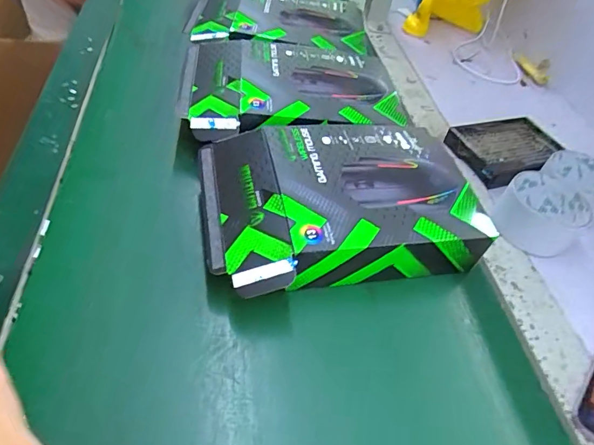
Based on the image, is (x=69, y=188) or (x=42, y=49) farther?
(x=42, y=49)

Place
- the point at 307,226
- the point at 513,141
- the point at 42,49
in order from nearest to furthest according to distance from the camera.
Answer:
the point at 307,226
the point at 513,141
the point at 42,49

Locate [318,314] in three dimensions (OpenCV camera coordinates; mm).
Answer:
(18, 78, 355)

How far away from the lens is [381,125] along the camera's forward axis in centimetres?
43.6

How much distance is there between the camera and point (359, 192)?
366 mm

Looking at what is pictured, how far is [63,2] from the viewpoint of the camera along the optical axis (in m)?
0.883

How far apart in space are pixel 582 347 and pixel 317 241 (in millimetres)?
247

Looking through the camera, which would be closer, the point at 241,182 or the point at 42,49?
the point at 241,182

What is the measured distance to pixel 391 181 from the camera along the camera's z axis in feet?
1.243

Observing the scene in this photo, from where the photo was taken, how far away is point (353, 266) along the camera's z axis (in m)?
0.344

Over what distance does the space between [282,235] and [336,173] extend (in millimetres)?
86

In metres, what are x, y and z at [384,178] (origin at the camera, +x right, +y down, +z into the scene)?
(0.080, -0.041, 0.381)

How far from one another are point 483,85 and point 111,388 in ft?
2.173

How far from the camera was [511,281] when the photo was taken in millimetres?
396

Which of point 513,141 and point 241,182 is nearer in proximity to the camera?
point 241,182

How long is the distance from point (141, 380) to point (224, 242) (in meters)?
0.118

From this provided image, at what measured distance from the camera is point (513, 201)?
0.445 metres

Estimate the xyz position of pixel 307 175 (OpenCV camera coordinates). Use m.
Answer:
(0.009, -0.042, 0.371)

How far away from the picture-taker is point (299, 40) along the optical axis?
0.545 metres

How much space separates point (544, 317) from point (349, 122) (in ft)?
0.857

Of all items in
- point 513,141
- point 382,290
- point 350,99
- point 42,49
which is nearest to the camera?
point 382,290

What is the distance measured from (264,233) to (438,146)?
0.704 feet

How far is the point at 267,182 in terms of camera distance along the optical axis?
14.44 inches
